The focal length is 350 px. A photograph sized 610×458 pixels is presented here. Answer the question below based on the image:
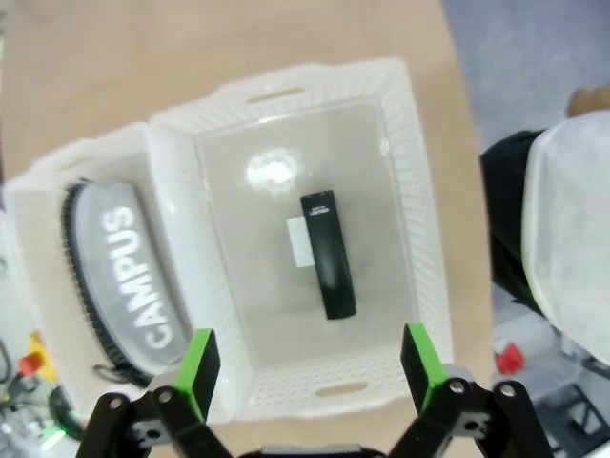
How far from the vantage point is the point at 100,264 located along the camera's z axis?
278 mm

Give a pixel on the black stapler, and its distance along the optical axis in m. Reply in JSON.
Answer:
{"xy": [330, 257], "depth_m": 0.297}

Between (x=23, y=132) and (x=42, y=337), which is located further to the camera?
(x=23, y=132)

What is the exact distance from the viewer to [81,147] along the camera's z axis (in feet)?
0.860

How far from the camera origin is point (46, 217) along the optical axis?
33.5cm

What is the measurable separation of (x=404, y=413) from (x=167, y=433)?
0.364m

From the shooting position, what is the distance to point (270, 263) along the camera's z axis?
0.345 m

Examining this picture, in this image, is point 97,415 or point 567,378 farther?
point 567,378

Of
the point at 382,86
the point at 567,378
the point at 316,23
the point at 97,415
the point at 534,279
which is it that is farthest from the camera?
the point at 567,378

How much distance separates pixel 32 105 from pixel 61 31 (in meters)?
0.104

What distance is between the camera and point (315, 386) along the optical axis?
0.321m

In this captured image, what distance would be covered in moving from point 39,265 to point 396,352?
16.27 inches

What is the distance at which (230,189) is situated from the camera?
0.334m

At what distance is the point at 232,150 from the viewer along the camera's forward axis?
0.328m

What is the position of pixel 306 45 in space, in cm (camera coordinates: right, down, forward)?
(-0.1, -18.8, 31.0)

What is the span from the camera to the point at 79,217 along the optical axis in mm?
260

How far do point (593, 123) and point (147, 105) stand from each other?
1.661 ft

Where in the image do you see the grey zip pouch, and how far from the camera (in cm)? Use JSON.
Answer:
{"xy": [129, 276], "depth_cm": 31.0}

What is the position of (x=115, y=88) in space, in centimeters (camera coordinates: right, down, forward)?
(-21.5, -16.4, 32.3)
